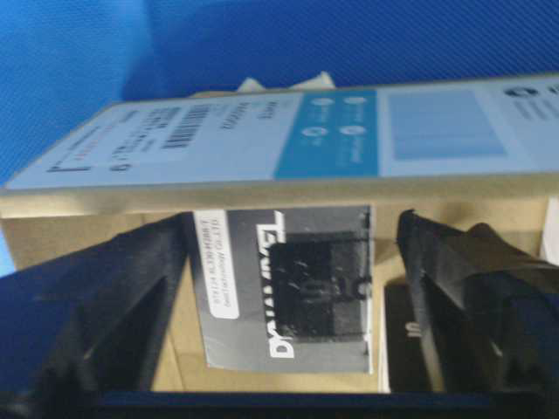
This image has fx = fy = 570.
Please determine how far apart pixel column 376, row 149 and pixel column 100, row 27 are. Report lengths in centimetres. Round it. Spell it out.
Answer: ten centimetres
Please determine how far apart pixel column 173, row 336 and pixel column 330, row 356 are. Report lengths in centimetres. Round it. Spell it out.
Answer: ten centimetres
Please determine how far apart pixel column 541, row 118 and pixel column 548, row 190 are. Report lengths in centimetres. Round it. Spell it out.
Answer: three centimetres
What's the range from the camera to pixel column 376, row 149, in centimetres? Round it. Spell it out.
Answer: twelve centimetres
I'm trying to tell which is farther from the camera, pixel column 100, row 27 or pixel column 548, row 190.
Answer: pixel column 100, row 27
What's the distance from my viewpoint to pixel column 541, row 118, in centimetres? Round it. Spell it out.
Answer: thirteen centimetres
